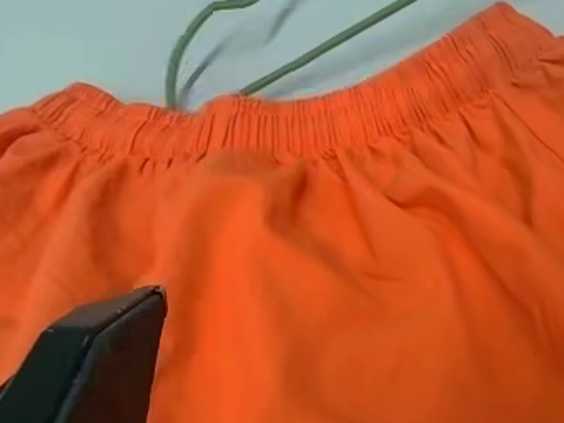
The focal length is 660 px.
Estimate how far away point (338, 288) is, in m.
0.22
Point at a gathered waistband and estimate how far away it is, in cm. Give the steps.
Pixel: (483, 54)
Edges: (79, 141), (536, 54)
Size in pixels = sqrt((536 - 79)^2 + (141 - 54)^2) = 465 px
True size: about 19.3 cm
Distance = focal length * true size / size in pixels = 660 * 19.3 / 465 = 27.4 cm
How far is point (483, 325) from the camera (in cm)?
20.3
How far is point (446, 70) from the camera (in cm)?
27.1
